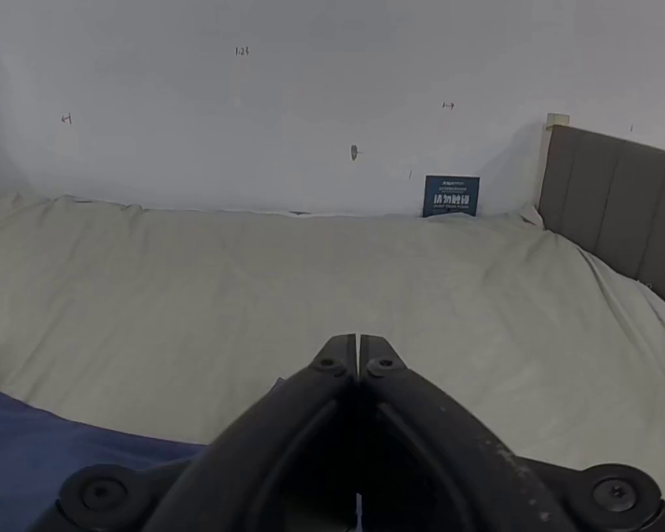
Question: Guess how far the point at x=566, y=114 is from the lens. (in m)
Answer: 0.964

Question: Estimate the distance that separates the point at x=338, y=55 and the point at x=77, y=169. (in m)
Answer: 0.965

Question: How far into the scene is the point at x=338, y=55, counting from the camera (m)?
Answer: 0.910

